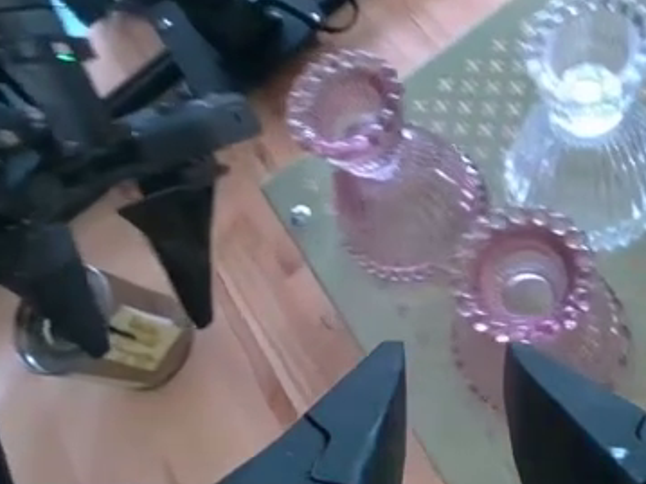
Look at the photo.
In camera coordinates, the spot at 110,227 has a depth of 539 mm.
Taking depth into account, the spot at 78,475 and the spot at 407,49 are 425 mm apart.
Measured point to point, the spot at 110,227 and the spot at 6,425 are 182 mm apart.
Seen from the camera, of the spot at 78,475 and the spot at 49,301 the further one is the spot at 78,475.
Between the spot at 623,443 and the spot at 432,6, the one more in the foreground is the spot at 623,443.
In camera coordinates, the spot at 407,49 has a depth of 482 mm.
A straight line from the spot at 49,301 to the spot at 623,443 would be 302 mm long.
